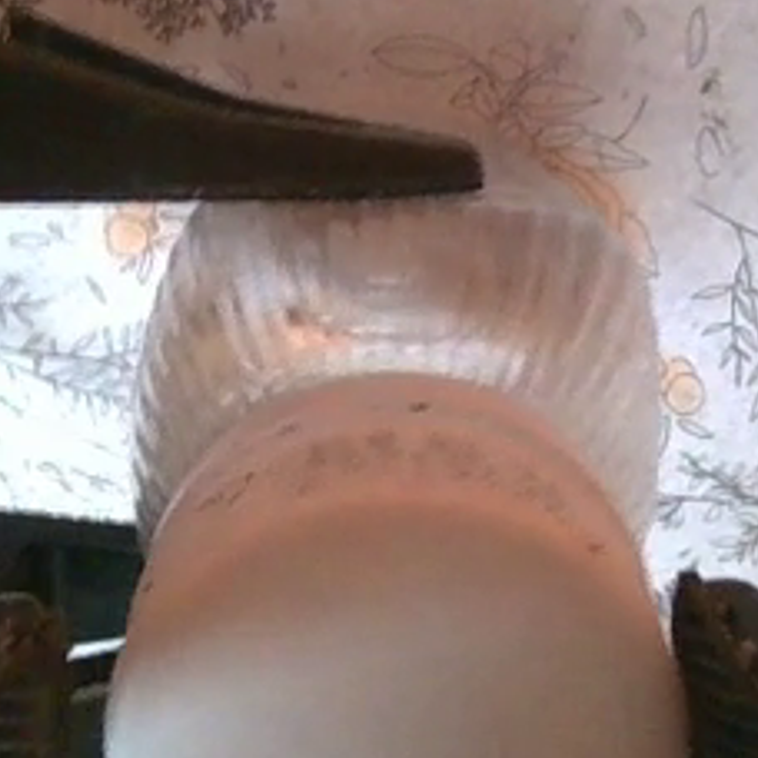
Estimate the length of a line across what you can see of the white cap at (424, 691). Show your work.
Physical span ~ 3.8 cm
Opposite edges: (114, 691), (679, 691)
Span in pixels = 679 - 114 = 565 px
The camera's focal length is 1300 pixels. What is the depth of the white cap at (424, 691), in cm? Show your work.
Distance from the camera = focal length * physical span / span in pixels = 1300 * 3.8 / 565 = 8.7 cm
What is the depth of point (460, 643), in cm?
8.4
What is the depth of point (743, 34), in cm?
27.6
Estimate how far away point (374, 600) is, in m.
0.08
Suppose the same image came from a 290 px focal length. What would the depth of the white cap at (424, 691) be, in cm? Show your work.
Distance from the camera = focal length * physical span / span in pixels = 290 * 3.8 / 565 = 2.0 cm
